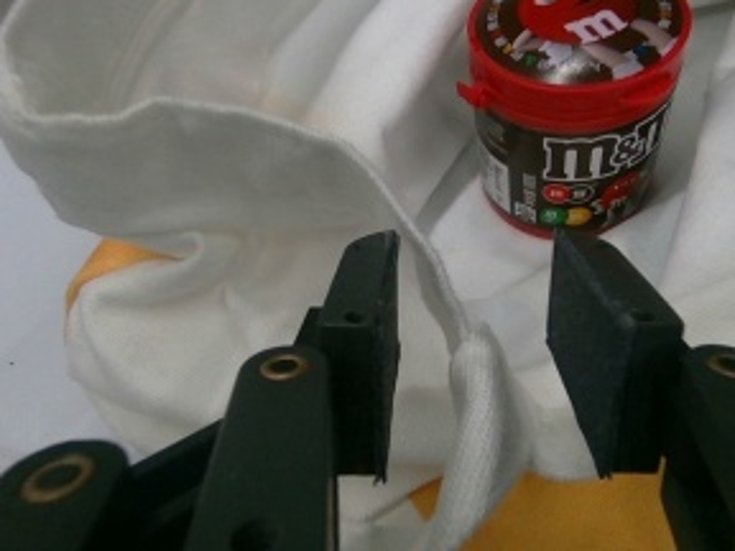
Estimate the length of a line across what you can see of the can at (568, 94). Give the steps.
Actual size ≈ 5.9 cm
Endpoints: (471, 70), (664, 118)
Size in pixels = √((664 − 471)² + (118 − 70)²) = 199 px
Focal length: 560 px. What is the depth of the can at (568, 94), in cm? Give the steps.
Distance = focal length × actual size ÷ size in pixels = 560 × 5.9 ÷ 199 = 16.6 cm
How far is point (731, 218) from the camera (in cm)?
14.2
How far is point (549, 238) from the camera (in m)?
0.203
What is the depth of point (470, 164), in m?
0.229
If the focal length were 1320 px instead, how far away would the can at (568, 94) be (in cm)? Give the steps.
Distance = focal length × actual size ÷ size in pixels = 1320 × 5.9 ÷ 199 = 39.1 cm
